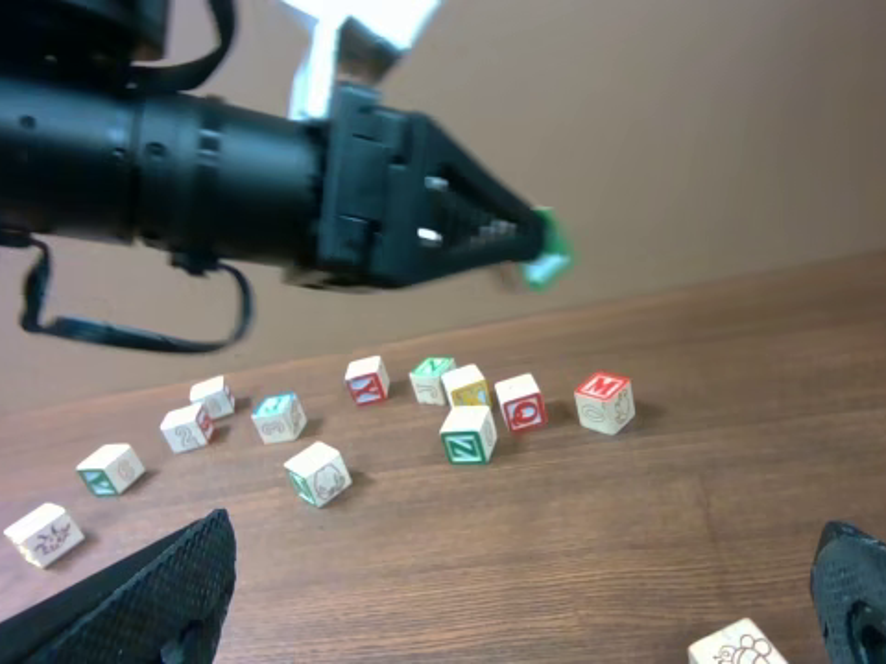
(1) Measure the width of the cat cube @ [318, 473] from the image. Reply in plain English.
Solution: About 0.039 metres, judging by the image.
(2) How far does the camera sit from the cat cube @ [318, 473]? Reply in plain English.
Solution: The camera is 0.419 metres from the cat cube @ [318, 473].
